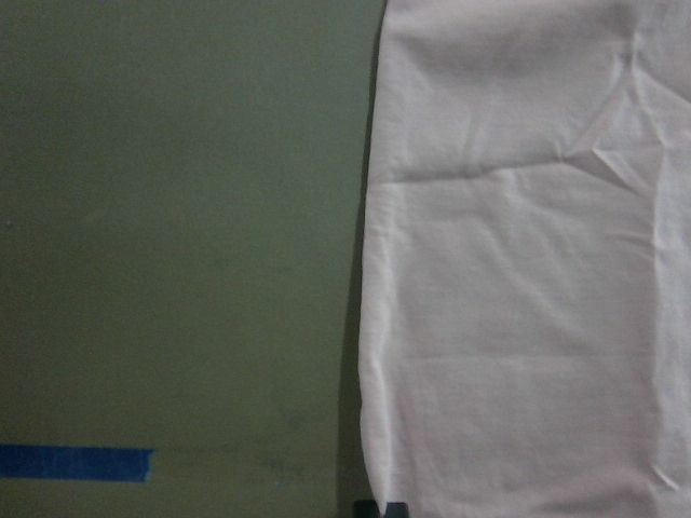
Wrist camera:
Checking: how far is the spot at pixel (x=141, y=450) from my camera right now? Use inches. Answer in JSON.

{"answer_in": 6.3}

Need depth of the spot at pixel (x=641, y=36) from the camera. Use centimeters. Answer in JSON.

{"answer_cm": 18.4}

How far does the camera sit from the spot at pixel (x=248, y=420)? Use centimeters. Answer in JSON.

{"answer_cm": 16.3}

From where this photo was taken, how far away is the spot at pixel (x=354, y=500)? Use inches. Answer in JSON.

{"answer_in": 6.4}

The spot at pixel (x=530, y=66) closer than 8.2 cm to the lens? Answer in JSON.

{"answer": false}

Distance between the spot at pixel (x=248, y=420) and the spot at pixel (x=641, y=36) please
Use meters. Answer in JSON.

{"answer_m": 0.196}

